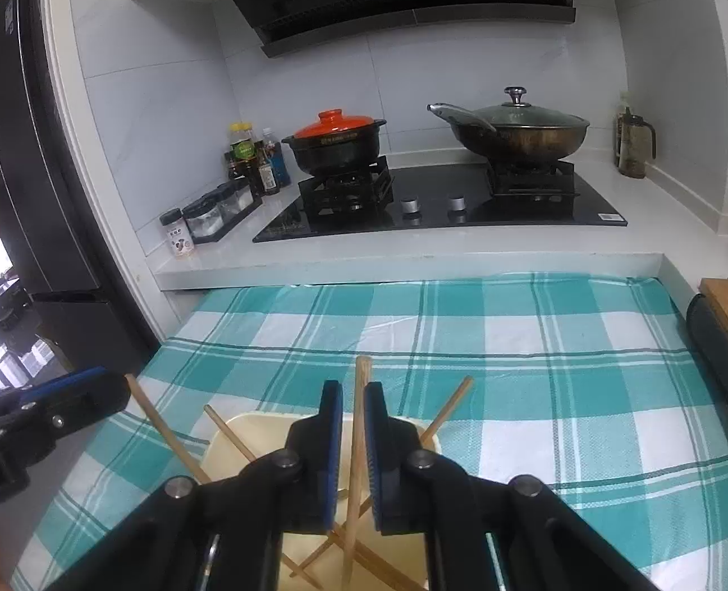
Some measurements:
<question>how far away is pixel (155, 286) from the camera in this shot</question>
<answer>69.4 cm</answer>
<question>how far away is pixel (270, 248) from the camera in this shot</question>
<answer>65.1 cm</answer>
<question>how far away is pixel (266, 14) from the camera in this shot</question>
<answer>65.4 cm</answer>
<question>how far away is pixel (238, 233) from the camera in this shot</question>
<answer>76.3 cm</answer>
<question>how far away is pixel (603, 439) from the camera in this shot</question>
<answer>26.2 cm</answer>
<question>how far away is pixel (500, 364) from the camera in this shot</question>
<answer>38.0 cm</answer>
